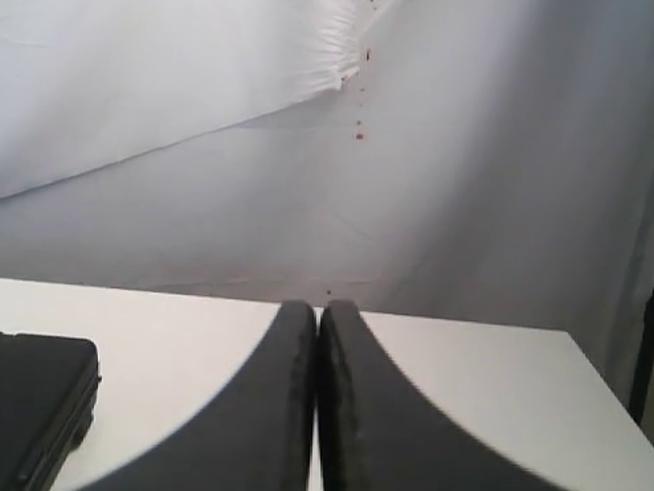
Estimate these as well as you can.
Q: Calculate the distance from the spot at <648, 462> to the spot at <550, 437>. In centimetres, please.
A: 7.8 centimetres
Q: Calculate the distance from the spot at <175, 70> to the spot at <105, 396>. In centimetres, please.
A: 53.0 centimetres
Q: Calculate the distance from the spot at <297, 444> to the spot at <335, 126>. In centimetres, please.
A: 92.2 centimetres
Q: Along the viewing direction, how far away is the spot at <306, 309> (centimetres)?
A: 11.7 centimetres
